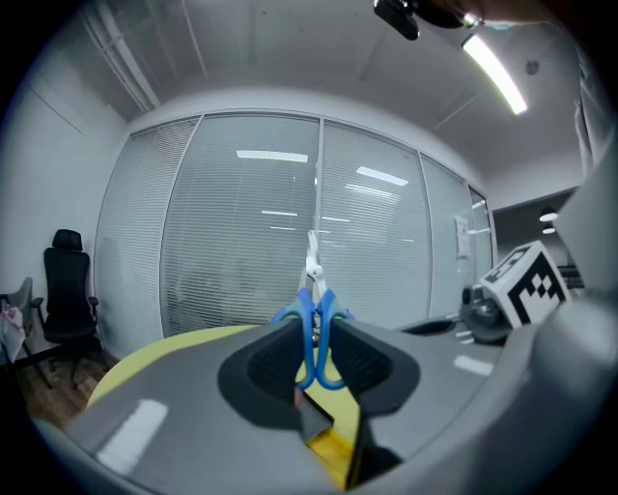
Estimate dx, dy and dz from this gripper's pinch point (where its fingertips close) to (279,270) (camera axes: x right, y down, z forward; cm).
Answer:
(-20.9, 9.5, 79.0)

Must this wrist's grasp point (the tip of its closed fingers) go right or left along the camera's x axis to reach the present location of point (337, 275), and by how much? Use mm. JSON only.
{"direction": "right", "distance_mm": 168}

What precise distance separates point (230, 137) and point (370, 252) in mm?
1424

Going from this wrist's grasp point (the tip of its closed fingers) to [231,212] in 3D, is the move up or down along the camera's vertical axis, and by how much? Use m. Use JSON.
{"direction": "up", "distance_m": 0.282}

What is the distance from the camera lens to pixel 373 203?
3.483 ft

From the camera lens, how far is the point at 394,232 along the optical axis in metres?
1.073

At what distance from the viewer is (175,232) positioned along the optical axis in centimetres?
79.4

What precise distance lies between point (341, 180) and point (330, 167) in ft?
0.423

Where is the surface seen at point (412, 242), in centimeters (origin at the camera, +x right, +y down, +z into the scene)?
(86.7, -3.9, 110.0)

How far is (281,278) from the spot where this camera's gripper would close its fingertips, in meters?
0.824

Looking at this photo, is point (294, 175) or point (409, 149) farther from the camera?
point (409, 149)

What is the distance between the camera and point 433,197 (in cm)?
119.9

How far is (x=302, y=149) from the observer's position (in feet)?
3.312

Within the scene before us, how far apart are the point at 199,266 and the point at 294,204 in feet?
2.472

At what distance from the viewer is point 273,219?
3.033 feet

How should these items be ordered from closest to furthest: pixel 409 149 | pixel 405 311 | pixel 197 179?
1. pixel 197 179
2. pixel 405 311
3. pixel 409 149

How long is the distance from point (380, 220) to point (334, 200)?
0.399 meters

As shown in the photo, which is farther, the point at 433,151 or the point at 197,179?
the point at 433,151

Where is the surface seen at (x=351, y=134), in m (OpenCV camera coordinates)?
(0.368, -1.017, 1.107)

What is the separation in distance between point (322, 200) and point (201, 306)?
109.3 cm

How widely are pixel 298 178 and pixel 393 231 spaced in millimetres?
835

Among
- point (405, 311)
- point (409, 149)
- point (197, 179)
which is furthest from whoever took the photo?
point (409, 149)

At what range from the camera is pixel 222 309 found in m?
0.810

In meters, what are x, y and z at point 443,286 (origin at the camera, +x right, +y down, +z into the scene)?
(1.308, 0.395, 1.122)

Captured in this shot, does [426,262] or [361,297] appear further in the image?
[426,262]

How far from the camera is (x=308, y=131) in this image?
1.037 meters

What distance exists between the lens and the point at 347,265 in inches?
38.51
